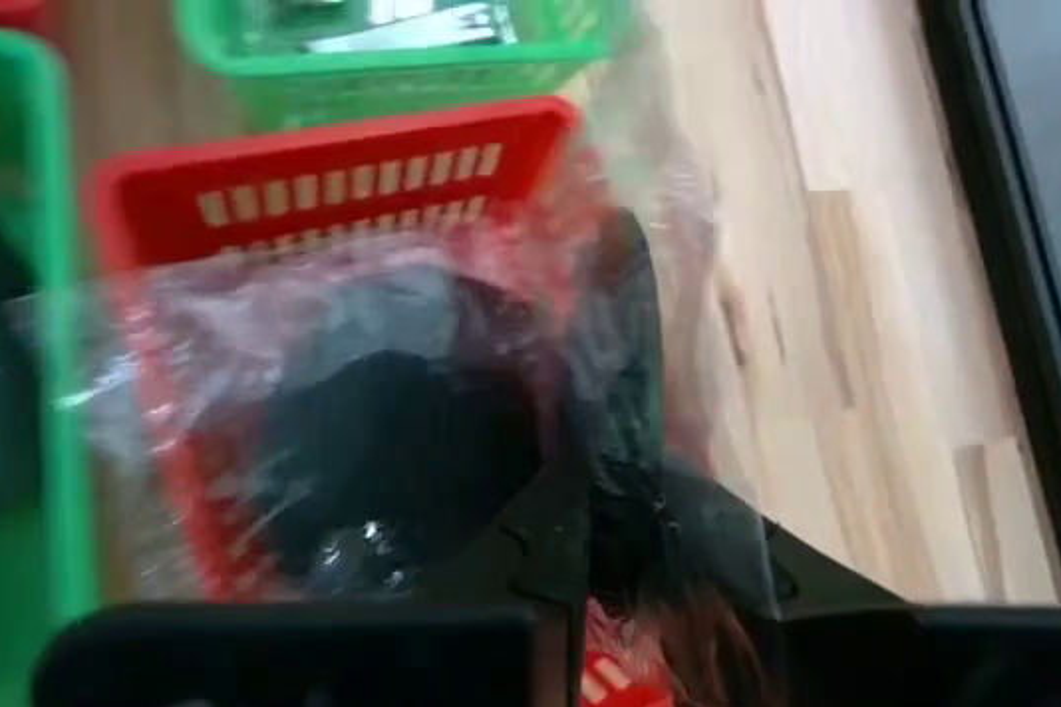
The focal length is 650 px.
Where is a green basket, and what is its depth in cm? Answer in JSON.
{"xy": [301, 90], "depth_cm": 15.4}
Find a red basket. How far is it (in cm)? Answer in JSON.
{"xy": [251, 195], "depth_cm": 15.0}
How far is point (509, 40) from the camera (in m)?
0.217
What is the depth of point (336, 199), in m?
0.164
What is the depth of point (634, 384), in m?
0.090
